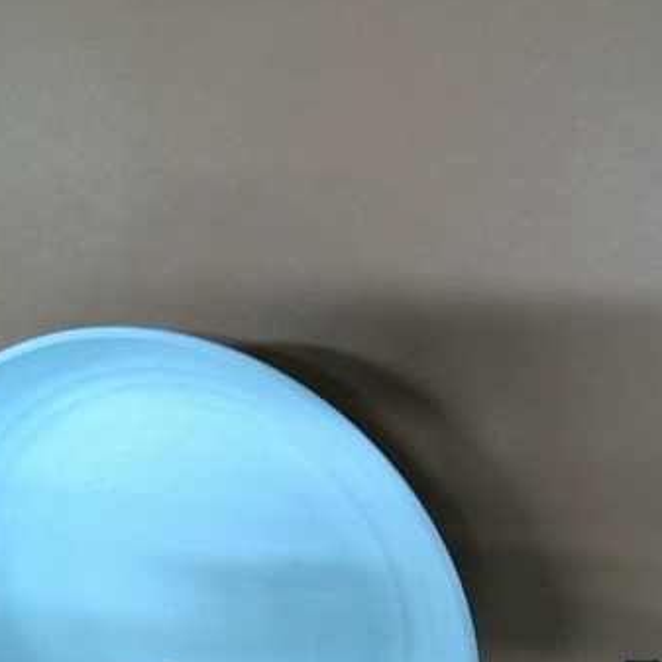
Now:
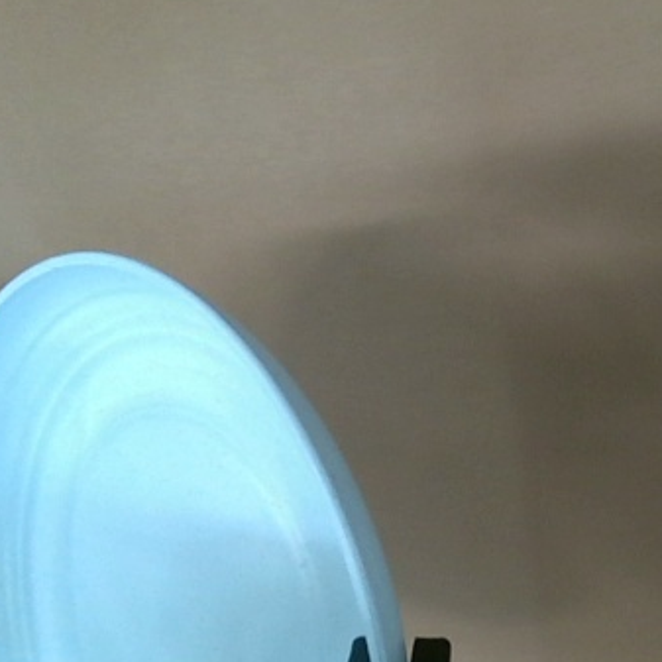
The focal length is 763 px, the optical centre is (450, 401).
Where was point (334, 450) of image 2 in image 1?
moved
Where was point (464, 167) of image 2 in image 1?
[92, 111]
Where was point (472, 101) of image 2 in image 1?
[116, 23]
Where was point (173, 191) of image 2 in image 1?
out of view
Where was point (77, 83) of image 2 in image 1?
out of view
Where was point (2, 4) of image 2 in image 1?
out of view
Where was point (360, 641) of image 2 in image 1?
on the gripper
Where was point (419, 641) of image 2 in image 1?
on the gripper
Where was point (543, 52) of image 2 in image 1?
out of view
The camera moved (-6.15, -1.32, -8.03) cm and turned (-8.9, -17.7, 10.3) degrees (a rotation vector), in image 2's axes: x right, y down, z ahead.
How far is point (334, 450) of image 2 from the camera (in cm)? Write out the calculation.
In image 1: it moved, so can't triangulate
Depth by eye ≈ 15.1 cm
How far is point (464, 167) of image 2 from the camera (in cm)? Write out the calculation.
In image 1: (92, 111)
Lens distortion: small
Corrected for the turn = (92, 111) rotated by (8.9, 17.7, -10.3) degrees = (283, 51)
Disparity in x = 283 − 464 = -181 px
Pixels from centre = 283 − 450 = -167 px
Depth = (focal length × move right − pixels from centre × move ahead) ÷ disparity = (763 × (-6.15) − (-167) × (-8.03)) ÷ (-181) = (-4692.45 − 1341.01) ÷ (-181) = -6033.46 ÷ (-181) = 33.3 cm
